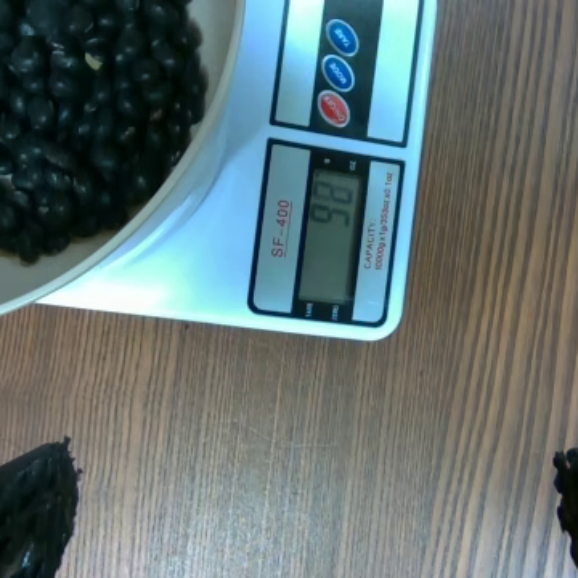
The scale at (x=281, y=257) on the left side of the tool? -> yep
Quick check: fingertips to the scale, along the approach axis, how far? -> 4.6 inches
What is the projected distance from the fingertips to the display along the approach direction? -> 4.6 inches
